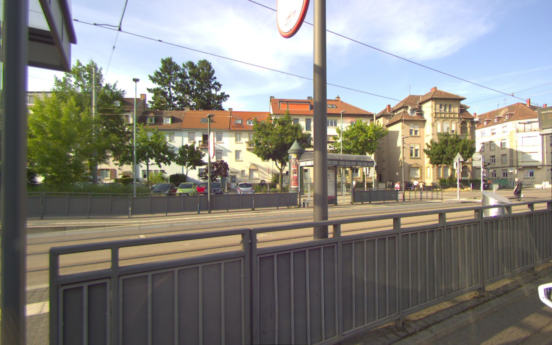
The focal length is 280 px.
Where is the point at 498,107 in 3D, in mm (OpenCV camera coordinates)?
(55258, -16030, 70824)

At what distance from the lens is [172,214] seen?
12.0m

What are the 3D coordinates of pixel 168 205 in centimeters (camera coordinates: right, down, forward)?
(-491, 132, 1263)

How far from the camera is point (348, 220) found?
35.3 feet

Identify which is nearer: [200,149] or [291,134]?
[291,134]

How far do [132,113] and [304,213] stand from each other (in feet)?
145

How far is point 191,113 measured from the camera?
5092cm

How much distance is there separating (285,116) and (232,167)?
538 inches

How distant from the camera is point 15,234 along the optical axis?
7.85m

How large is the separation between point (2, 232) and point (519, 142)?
267 feet

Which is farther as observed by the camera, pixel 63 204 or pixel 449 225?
pixel 63 204

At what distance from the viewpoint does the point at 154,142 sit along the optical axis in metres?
25.0

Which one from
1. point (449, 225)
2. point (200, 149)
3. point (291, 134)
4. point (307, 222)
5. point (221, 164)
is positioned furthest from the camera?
point (221, 164)

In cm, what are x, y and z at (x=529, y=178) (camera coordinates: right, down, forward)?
(5452, 72, 6148)

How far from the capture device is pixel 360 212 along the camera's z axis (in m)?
13.4

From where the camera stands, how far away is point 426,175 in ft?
170

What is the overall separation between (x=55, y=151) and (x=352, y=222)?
810 inches

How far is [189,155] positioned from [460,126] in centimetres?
4932

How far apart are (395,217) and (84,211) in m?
12.4

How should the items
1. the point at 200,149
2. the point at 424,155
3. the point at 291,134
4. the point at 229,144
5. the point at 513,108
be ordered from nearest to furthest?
the point at 291,134 → the point at 200,149 → the point at 229,144 → the point at 424,155 → the point at 513,108

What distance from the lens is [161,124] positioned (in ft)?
156

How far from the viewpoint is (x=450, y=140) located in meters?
43.5
